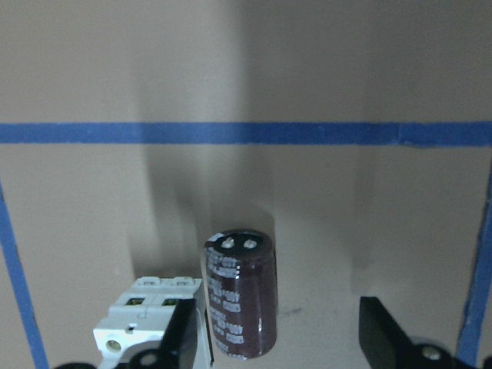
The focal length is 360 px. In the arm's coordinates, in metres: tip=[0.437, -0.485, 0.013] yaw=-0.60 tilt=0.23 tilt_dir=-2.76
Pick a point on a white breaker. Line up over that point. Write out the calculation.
White breaker: pixel (145, 324)
Where the gripper would land: (277, 297)
Error right in the image ≈ -0.057 m
Error up in the image ≈ -0.004 m
Image right, in the arm's axes = (cos(yaw), sin(yaw)) = (cos(-0.60), sin(-0.60)) = (0.825, -0.565)
Image up, in the arm's axes = (-sin(yaw), cos(yaw)) = (0.565, 0.825)
Move = error right × image right + error up × image up = -0.057 × (0.825, -0.565) + (-0.004) × (0.565, 0.825) = (-0.049, 0.029) m
Target = tip + move = (0.437, -0.485) + (-0.049, 0.029) = (0.388, -0.456) m
Distance to move = √((-0.049)² + 0.029²) = 0.057 m
Lined up before moving (within 0.02 m)? 0.057 ≥ 0.02, so no
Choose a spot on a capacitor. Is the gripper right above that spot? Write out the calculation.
Capacitor: pixel (239, 296)
Where the gripper would land: (277, 297)
Error right in the image ≈ -0.016 m
Error up in the image ≈ 0.006 m
Image right, in the arm's axes = (cos(yaw), sin(yaw)) = (cos(-0.60), sin(-0.60)) = (0.825, -0.565)
Image up, in the arm's axes = (-sin(yaw), cos(yaw)) = (0.565, 0.825)
Move = error right × image right + error up × image up = -0.016 × (0.825, -0.565) + 0.006 × (0.565, 0.825) = (-0.010, 0.014) m
Target = tip + move = (0.437, -0.485) + (-0.010, 0.014) = (0.427, -0.471) m
Distance to move = √((-0.010)² + 0.014²) = 0.017 m
Lined up (within 0.02 m)? 0.017 < 0.02, so yes
